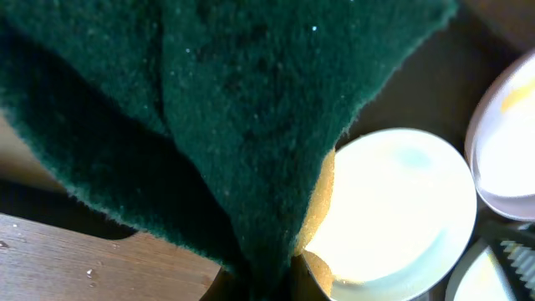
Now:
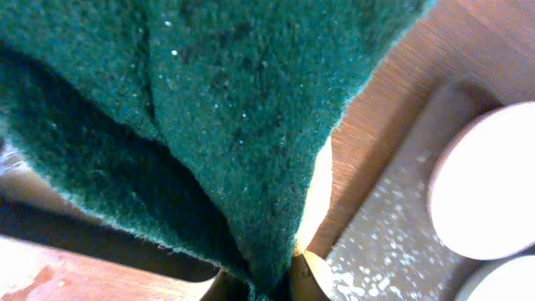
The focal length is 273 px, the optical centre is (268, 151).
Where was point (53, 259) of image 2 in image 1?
out of view
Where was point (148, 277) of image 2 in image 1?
[86, 240]
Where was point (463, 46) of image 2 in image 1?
out of view
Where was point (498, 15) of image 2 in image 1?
out of view
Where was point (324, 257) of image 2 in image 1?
hidden
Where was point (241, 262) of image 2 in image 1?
on the gripper
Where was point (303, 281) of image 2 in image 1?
on the gripper
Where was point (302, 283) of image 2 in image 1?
on the gripper
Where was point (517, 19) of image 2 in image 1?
out of view
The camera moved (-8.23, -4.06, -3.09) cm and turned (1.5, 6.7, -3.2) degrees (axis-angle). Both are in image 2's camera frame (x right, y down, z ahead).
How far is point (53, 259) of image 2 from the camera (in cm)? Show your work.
Match in image 1: out of view, so can't triangulate
Estimated depth ≈ 22.4 cm
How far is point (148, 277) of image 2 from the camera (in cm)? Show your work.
Match in image 1: (86, 240)
Lens distortion: small
With the camera's turn undone = (86, 240) rotated by (-1.5, -6.7, 3.2) degrees = (28, 244)
Parallax in x = 28 − 148 = -120 px
Pixels from centre = 28 − 268 = -240 px
Depth = (focal length × move right − pixels from centre × move ahead) ÷ parallax = (273 × (-8.23) − (-240) × (-3.09)) ÷ (-120) = (-2246.79 − 741.6) ÷ (-120) = -2988.39 ÷ (-120) = 24.9 cm
